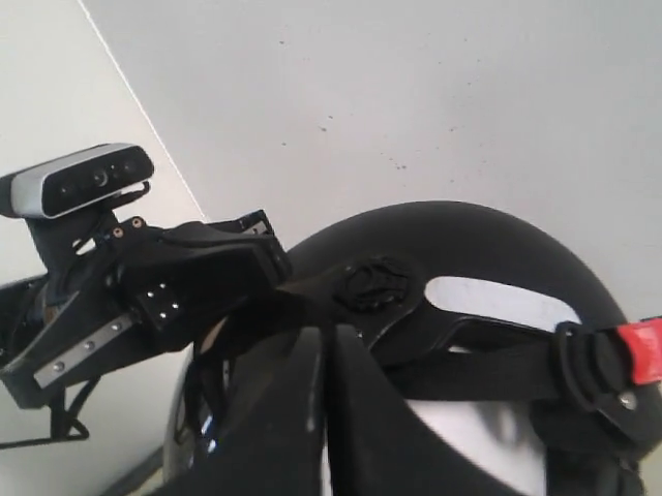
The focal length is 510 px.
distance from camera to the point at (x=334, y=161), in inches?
Approximately 30.8 inches.
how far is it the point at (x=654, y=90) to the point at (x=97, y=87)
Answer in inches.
Approximately 34.0 inches.
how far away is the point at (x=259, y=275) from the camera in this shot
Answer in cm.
Approximately 23.5 centimetres.
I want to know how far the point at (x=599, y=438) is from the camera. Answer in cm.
Approximately 20.2 centimetres.
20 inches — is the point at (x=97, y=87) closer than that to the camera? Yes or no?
No.
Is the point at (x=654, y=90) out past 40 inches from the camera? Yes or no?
No.
